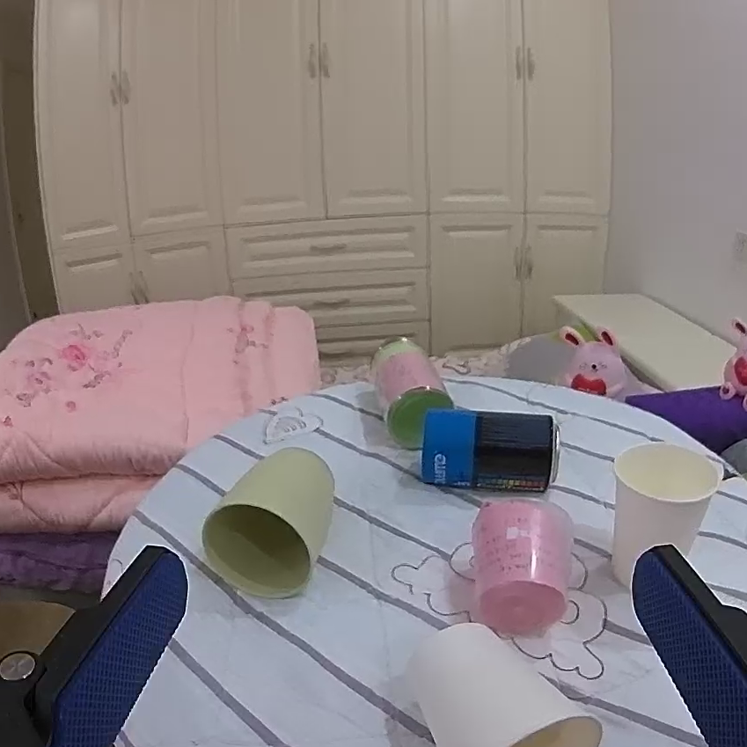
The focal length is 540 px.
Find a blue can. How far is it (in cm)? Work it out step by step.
Location: (469, 448)
Endpoints: (422, 447), (557, 454)
Apparent span = sqrt((557 - 422)**2 + (454 - 447)**2) = 135 px
True span ~ 10.8 cm
Depth = focal length * true span / apparent span = 540 * 10.8 / 135 = 43.2 cm
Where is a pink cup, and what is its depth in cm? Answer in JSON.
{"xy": [523, 539], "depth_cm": 30.8}
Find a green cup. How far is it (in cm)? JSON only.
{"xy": [264, 536], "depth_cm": 38.3}
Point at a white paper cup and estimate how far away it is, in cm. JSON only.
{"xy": [508, 734], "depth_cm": 18.2}
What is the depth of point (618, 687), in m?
0.26
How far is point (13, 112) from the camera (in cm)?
253.7
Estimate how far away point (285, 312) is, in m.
1.68
